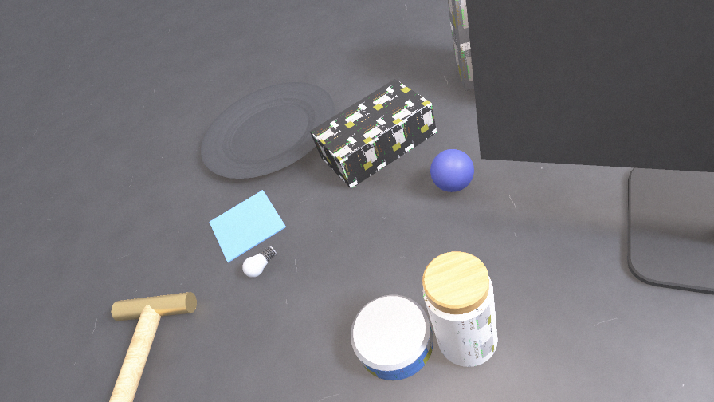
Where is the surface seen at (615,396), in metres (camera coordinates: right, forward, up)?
(0.236, 0.426, -0.178)

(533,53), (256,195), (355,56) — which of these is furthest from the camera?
(355,56)

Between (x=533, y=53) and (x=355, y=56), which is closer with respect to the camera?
(x=533, y=53)

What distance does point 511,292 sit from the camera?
1.698ft

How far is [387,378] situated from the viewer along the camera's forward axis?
0.481 meters

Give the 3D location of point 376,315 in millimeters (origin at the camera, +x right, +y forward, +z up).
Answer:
(21, 503, -123)

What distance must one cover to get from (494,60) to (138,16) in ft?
4.234

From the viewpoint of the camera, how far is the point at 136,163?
2.880 ft

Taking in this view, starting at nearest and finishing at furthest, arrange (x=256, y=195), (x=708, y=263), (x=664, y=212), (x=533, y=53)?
(x=533, y=53) → (x=708, y=263) → (x=664, y=212) → (x=256, y=195)

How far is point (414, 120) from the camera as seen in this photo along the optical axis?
2.219ft

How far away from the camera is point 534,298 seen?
0.506m

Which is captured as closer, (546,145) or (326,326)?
(546,145)

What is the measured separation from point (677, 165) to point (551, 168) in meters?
0.170

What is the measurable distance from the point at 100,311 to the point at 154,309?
0.114m

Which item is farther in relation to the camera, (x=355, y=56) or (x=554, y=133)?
(x=355, y=56)

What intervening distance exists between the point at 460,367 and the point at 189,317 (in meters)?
0.351

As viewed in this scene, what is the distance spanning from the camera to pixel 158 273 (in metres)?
0.676

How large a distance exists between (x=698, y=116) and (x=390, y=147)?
0.370 m

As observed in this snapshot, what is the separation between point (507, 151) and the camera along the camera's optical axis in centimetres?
51.5

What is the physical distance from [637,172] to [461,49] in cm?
30.1

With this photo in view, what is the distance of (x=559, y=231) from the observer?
551mm

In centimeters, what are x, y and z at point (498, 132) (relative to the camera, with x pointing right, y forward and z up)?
(15.1, 49.8, 7.3)

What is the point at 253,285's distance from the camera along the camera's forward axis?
0.617 m
